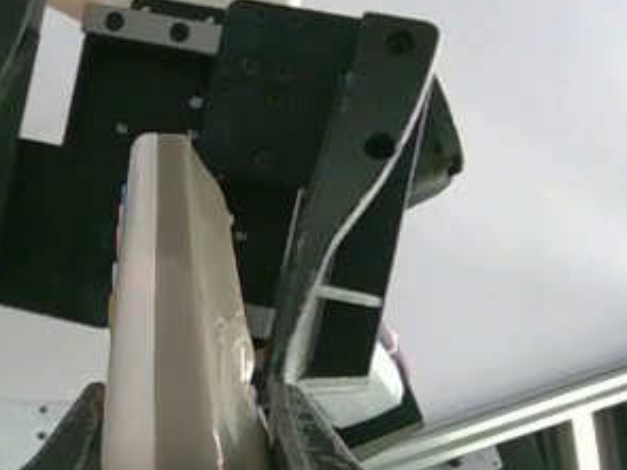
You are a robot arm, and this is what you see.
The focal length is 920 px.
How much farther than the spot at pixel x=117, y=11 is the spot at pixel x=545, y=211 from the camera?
Estimated 65.0 cm.
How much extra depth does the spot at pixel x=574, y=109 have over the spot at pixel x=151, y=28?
That's about 63.6 cm.
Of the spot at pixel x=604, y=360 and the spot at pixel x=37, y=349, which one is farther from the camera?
My answer is the spot at pixel x=604, y=360.
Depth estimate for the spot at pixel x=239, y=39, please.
Maybe 26.5 cm.
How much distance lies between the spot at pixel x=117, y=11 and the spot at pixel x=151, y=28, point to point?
1.3 cm or so.
